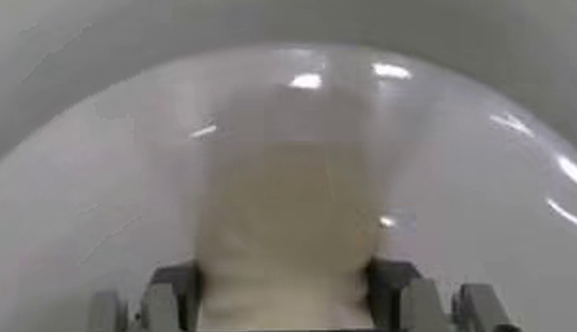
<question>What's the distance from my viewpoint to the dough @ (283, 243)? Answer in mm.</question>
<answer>Roughly 237 mm</answer>
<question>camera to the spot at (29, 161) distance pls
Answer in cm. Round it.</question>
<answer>Roughly 23 cm</answer>
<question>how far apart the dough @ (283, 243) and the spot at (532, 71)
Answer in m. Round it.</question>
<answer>Roughly 0.13 m</answer>
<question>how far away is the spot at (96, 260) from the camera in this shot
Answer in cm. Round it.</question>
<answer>Roughly 24 cm</answer>
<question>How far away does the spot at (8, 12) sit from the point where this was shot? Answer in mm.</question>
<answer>Roughly 250 mm</answer>
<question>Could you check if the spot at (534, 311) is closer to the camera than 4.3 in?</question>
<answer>Nope</answer>
